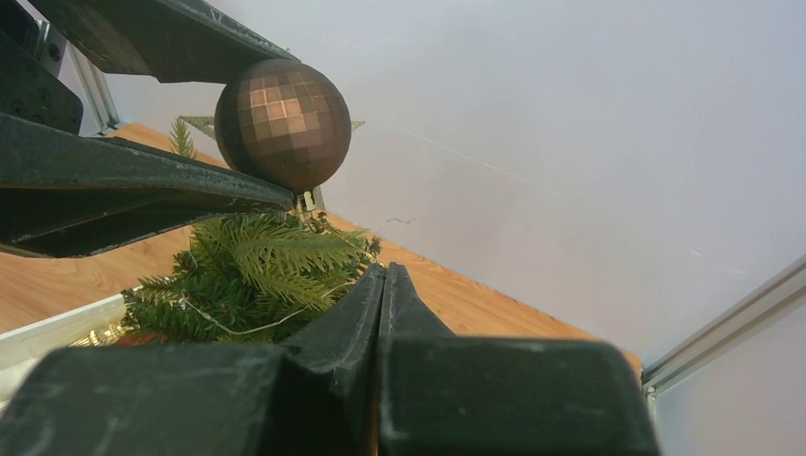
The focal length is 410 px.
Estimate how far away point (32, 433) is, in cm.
3.0
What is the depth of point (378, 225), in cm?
76.1
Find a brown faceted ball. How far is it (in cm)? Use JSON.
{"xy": [283, 130], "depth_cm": 13.0}
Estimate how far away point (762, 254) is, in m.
0.505
